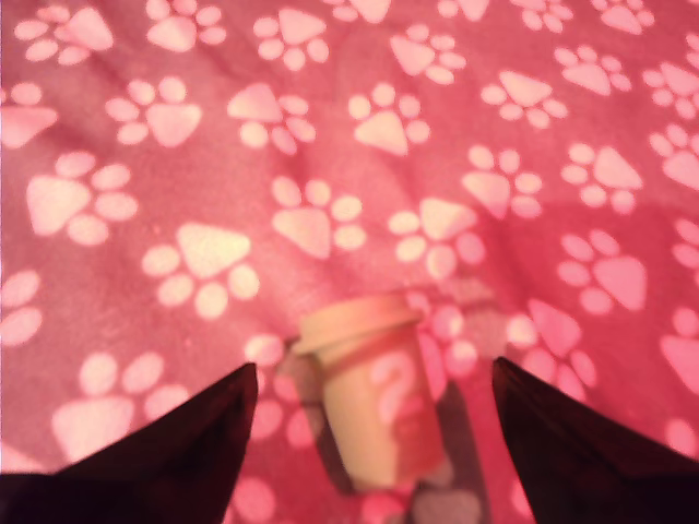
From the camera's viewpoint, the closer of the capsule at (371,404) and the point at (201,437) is the point at (201,437).
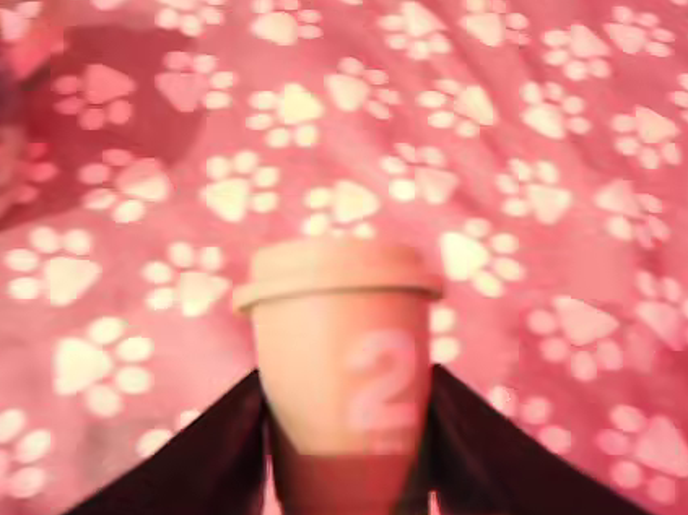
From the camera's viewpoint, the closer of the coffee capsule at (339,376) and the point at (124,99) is the coffee capsule at (339,376).
